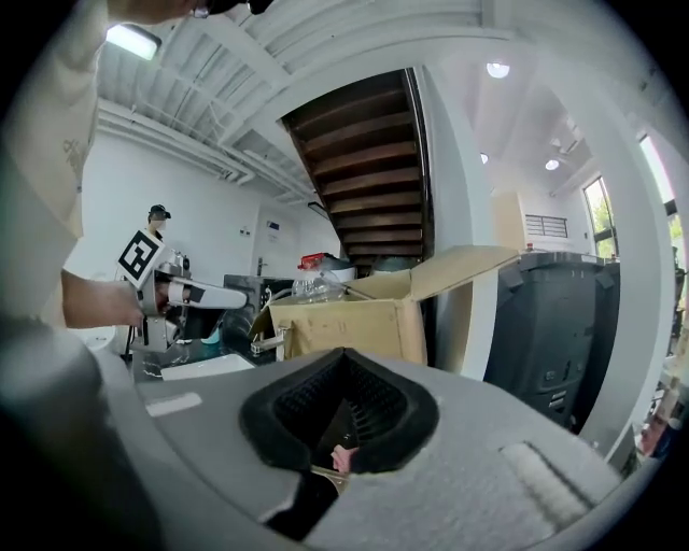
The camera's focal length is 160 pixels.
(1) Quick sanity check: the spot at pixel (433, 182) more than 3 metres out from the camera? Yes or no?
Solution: no
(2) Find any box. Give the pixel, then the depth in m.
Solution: (346, 323), 0.42 metres
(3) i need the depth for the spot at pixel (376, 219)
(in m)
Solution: around 2.00 metres
